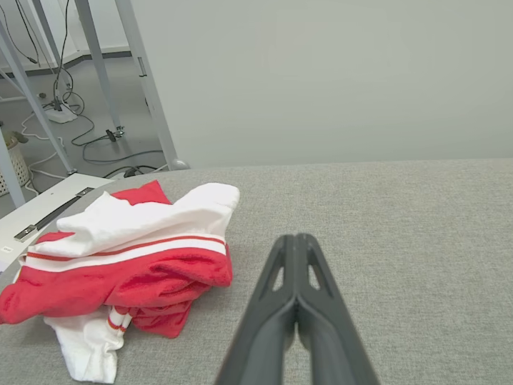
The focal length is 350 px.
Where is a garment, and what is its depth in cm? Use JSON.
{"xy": [134, 257], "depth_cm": 24.7}
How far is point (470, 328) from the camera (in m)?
0.240
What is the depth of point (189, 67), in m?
0.628
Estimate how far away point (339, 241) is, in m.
0.322
